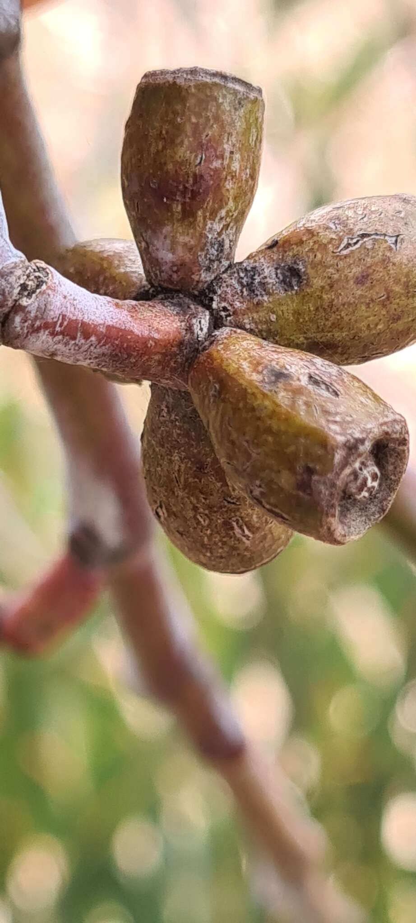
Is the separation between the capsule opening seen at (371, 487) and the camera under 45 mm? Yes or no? No.
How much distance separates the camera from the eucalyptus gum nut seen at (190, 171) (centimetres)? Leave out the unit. 7.6
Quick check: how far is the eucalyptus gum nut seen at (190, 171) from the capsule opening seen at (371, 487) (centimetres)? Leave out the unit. 2.2
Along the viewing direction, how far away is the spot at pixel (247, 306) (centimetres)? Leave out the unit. 7.7
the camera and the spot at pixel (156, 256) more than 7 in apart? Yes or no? No.
